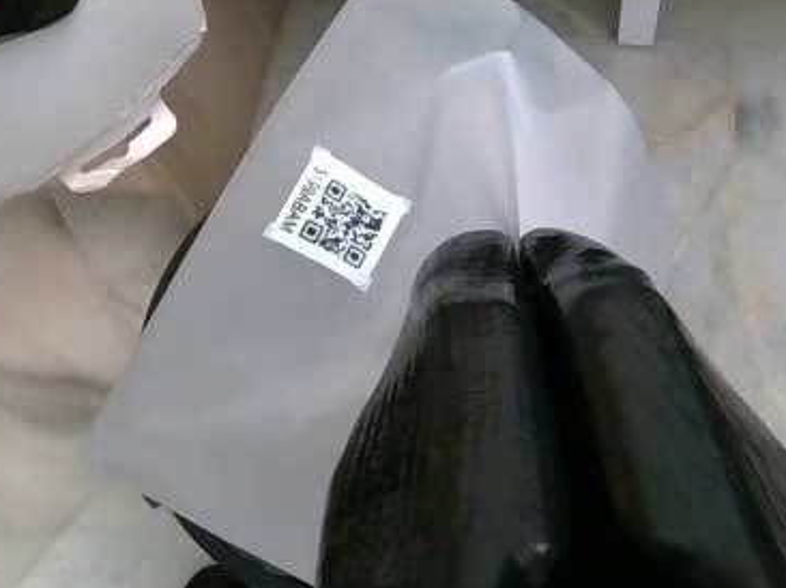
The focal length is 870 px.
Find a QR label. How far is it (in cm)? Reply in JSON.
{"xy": [372, 230], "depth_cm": 12.8}
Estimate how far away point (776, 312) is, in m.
0.764
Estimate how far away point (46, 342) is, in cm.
84.9
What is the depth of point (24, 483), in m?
0.786
